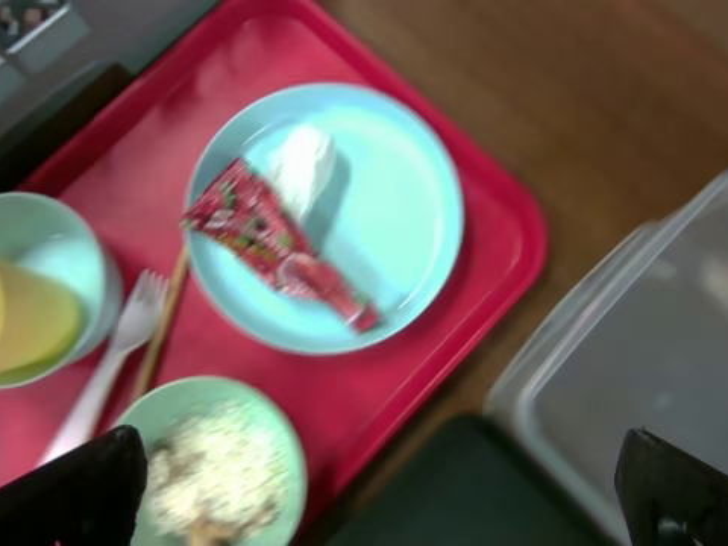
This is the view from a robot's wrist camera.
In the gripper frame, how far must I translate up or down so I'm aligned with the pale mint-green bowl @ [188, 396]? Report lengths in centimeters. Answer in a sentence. The TCP, moving up or down in gripper coordinates to center on the pale mint-green bowl @ [188, 396], needs to go 13 cm down.
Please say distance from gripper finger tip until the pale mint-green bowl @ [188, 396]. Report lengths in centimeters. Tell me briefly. Estimated at 24 cm.
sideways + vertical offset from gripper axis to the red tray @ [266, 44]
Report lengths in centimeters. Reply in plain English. 9 cm left and 7 cm up in the gripper's own frame.
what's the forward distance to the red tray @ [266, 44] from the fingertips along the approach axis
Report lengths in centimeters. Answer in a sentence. That'd be 33 cm.
